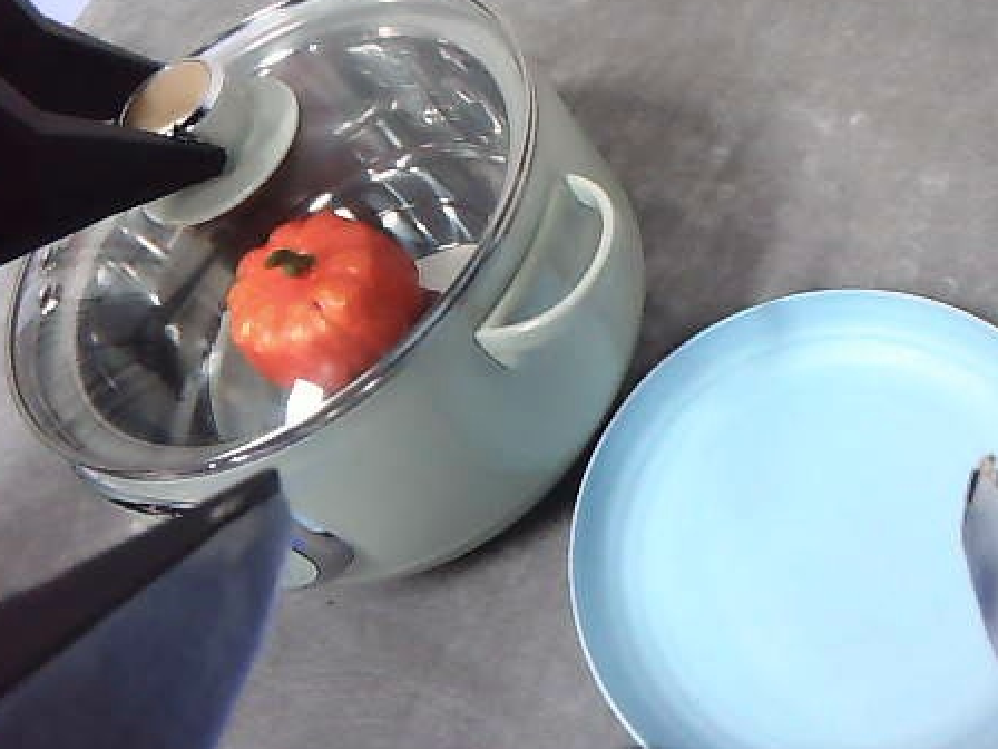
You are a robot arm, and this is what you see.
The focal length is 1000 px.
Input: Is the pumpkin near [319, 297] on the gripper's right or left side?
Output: left
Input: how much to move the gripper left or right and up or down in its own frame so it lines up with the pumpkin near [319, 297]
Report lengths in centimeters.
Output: left 12.3 and down 7.1
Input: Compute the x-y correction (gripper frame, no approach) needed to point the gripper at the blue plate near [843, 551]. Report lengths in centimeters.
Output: right 8.1 and down 15.0
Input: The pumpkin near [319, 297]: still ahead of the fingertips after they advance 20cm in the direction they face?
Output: Yep
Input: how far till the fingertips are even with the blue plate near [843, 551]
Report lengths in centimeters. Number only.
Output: 20.0
